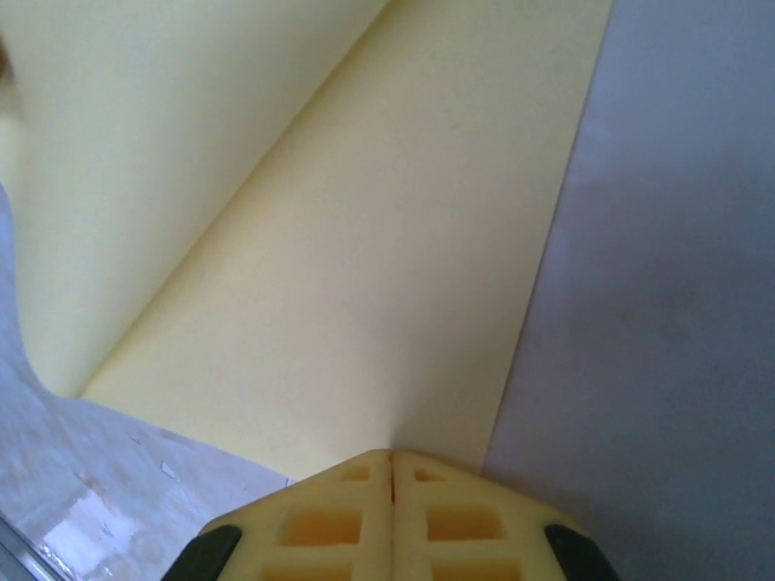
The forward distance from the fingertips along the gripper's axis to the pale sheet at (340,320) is 0.010 m.
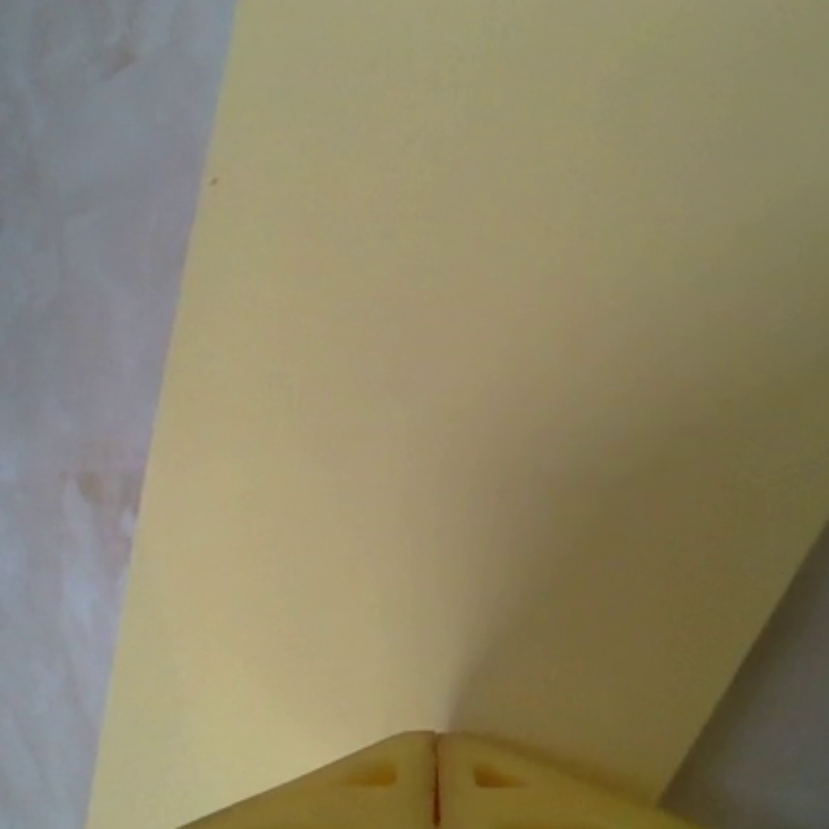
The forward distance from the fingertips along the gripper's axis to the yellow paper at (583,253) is 0.016 m.
